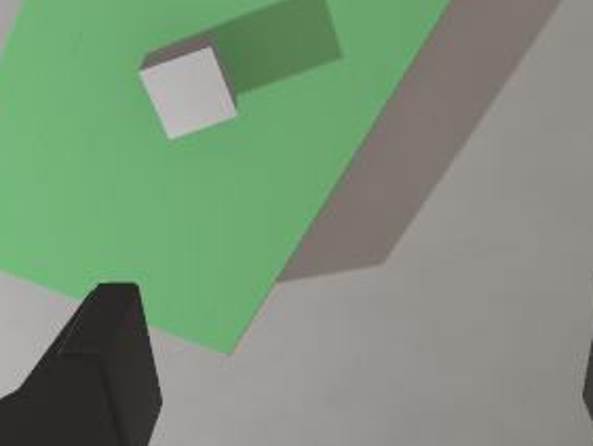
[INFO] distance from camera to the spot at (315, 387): 0.429m.
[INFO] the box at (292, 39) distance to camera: 0.275m.
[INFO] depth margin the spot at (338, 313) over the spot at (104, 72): 0.132m.
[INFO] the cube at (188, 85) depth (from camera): 0.252m.
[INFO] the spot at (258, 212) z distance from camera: 0.306m.
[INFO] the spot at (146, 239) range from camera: 0.307m.
